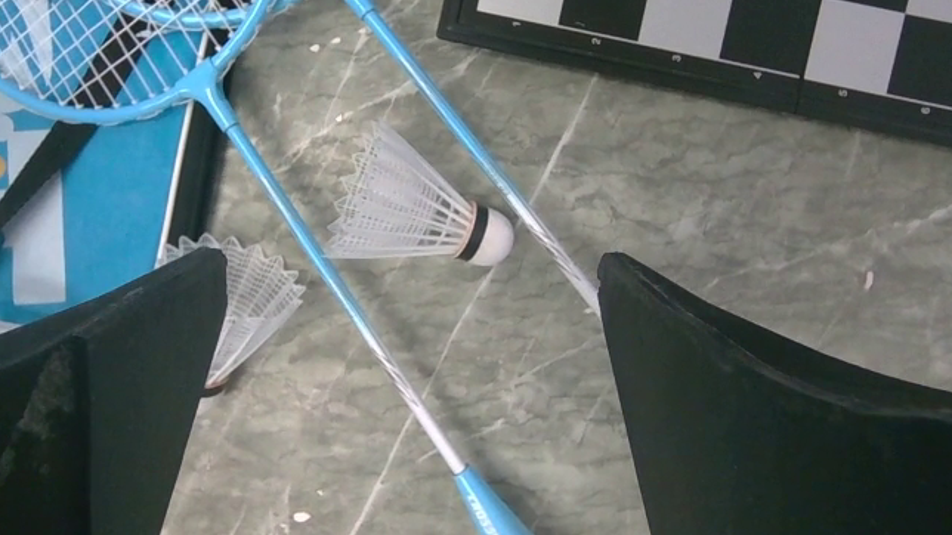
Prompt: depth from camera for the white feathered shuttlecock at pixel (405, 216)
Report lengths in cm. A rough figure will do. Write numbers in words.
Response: Twenty-six centimetres.

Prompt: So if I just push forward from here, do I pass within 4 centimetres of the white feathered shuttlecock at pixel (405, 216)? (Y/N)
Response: N.

